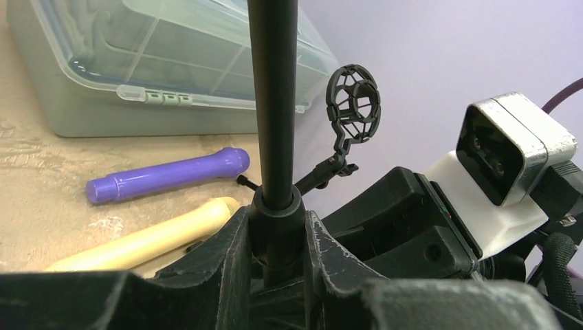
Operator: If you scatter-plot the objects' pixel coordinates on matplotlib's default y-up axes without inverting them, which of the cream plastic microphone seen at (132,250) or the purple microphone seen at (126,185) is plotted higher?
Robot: the cream plastic microphone
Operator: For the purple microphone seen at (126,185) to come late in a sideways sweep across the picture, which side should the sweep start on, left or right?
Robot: right
